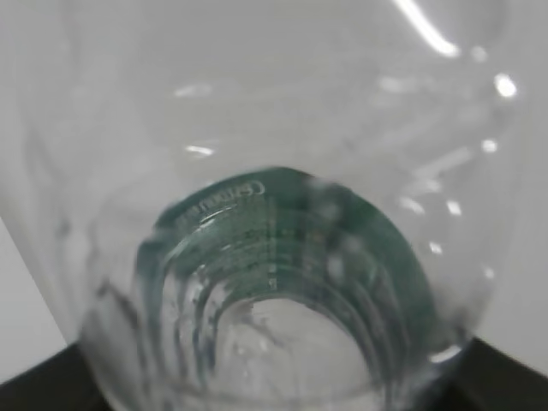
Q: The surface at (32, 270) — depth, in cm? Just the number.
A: 43.0
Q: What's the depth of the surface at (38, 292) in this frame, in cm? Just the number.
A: 41.9
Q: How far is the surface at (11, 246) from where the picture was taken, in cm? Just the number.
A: 42.3
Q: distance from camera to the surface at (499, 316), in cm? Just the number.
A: 35.1
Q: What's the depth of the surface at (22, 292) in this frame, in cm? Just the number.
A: 39.8
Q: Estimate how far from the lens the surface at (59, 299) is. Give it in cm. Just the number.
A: 43.4
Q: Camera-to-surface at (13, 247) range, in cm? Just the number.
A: 42.4
